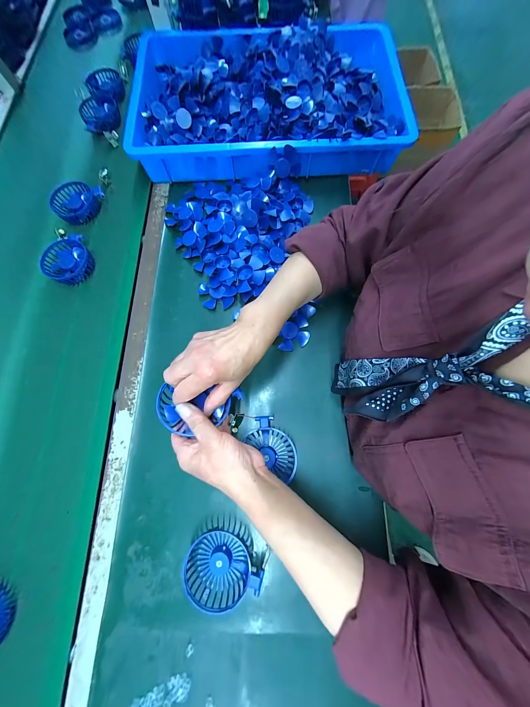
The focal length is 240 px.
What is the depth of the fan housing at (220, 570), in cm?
33.0
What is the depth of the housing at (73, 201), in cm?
52.5
